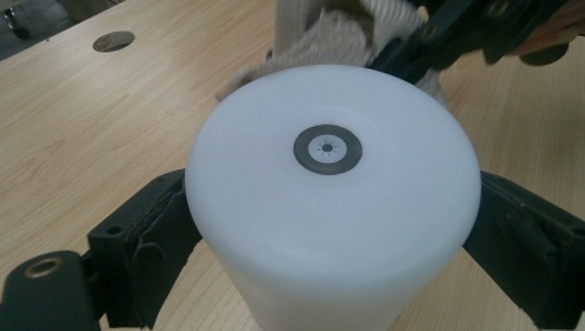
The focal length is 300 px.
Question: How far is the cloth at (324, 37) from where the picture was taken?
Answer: About 11.5 cm

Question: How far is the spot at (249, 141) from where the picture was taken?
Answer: About 7.4 cm

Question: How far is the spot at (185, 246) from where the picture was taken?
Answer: About 8.0 cm

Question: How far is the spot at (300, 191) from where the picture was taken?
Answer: About 6.4 cm

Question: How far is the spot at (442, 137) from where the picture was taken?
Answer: About 7.2 cm

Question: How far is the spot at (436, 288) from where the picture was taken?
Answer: About 17.1 cm

